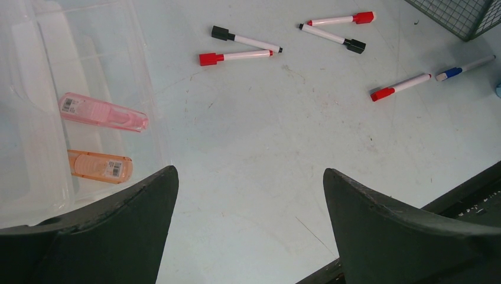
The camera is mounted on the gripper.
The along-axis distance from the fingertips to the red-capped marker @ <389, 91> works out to 21.2 centimeters.
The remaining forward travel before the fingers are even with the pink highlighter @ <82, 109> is 9.9 centimeters.
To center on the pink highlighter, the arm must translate left.
